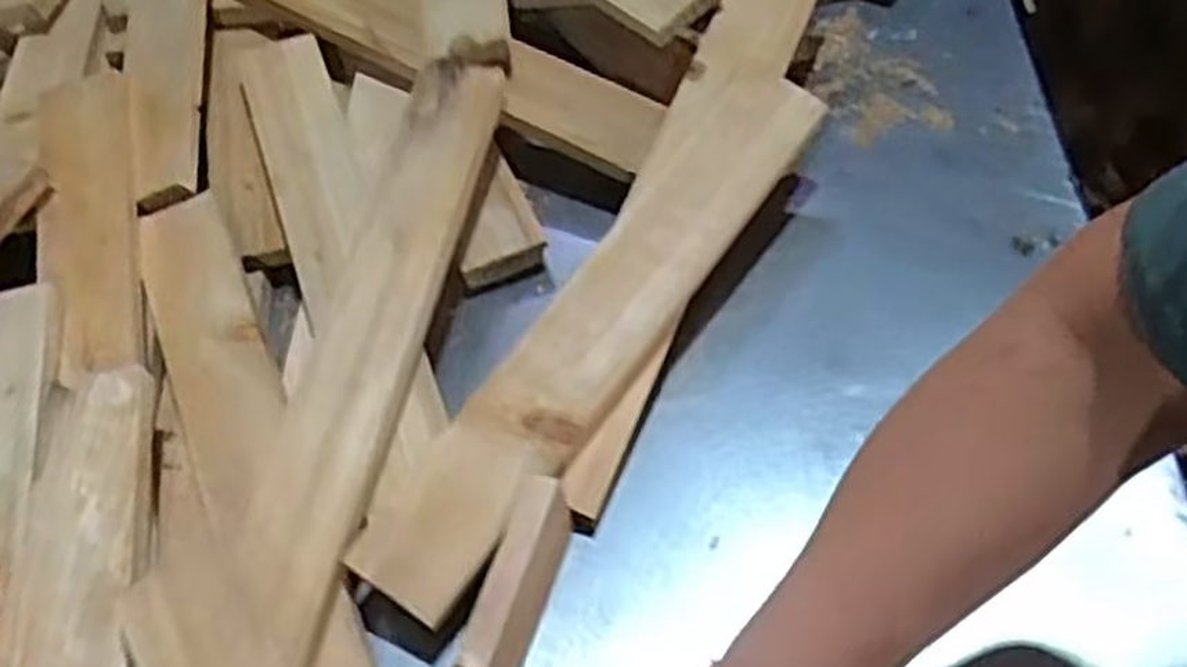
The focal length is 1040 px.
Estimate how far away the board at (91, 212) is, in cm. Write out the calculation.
Endpoints: (79, 80), (95, 371)
Actual size: about 22.5 cm
Apparent size = sqrt((95 - 79)^2 + (371 - 80)^2) = 291 px
Depth = focal length * actual size / apparent size = 1040 * 22.5 / 291 = 80.4 cm
